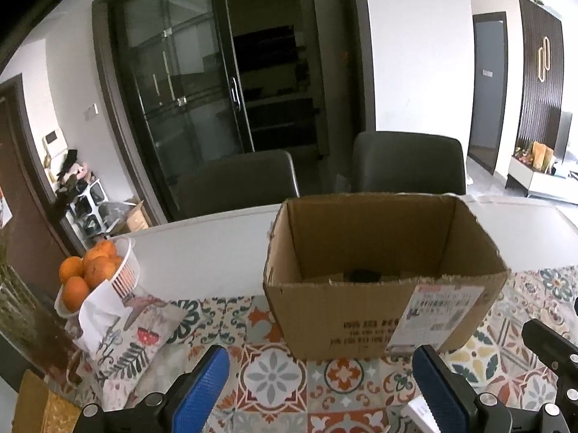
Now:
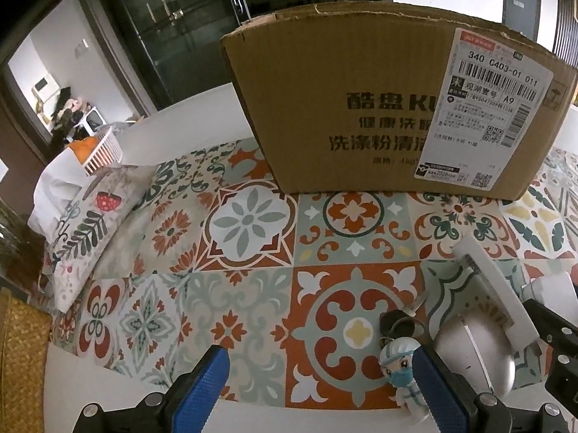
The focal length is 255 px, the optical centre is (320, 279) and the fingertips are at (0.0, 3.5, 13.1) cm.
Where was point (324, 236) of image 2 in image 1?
[326, 393]
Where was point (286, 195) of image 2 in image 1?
[298, 360]
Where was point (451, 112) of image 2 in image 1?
[409, 323]
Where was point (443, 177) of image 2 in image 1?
[403, 349]
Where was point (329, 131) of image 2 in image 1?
[331, 337]
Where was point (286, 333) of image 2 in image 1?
out of view
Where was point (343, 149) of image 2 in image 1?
[338, 343]
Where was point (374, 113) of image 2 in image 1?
[359, 329]
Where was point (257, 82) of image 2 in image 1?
[287, 314]
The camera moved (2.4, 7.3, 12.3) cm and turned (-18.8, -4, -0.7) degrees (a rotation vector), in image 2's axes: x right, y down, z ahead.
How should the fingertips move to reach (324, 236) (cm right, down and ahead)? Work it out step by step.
In image 1: (326, 393)
Lens distortion: too large to triangulate
Depth by eye: about 19.7 cm
Right of the camera = (x - centre x) * depth / focal length = (324 - 320) * 19.7 / 255 = 0.3 cm
Down from the camera = (y - centre y) * depth / focal length = (236 - 279) * 19.7 / 255 = -3.3 cm
Offset = (right, down, depth) - fingertips = (0.3, -3.3, 19.7) - (0.0, 3.5, 13.1) = (0.3, -6.8, 6.6) cm
Between the fingers? no
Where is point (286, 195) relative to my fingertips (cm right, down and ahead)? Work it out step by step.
In image 1: (298, 360)
Lens distortion: too large to triangulate
Depth by eye: about 22.3 cm
Right of the camera: about -3.1 cm
Down from the camera: about -7.7 cm
Offset = (right, down, depth) - fingertips = (-3.1, -7.7, 22.3) - (0.0, 3.5, 13.1) = (-3.1, -11.2, 9.2) cm
Between the fingers? no
